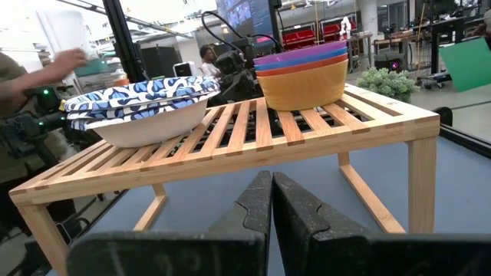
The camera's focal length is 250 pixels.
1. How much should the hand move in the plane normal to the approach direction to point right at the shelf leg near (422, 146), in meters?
Aligning the claw with the shelf leg near (422, 146) in the gripper frame takes 0.135 m right and 0.023 m down.
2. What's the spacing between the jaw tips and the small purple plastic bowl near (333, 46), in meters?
The small purple plastic bowl near (333, 46) is 0.216 m away.
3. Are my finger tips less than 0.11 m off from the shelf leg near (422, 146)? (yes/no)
No.
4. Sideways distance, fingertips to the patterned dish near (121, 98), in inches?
It comes to 5.7 in left.
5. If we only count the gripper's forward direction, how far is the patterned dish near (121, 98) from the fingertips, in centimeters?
The patterned dish near (121, 98) is 15.8 cm ahead.
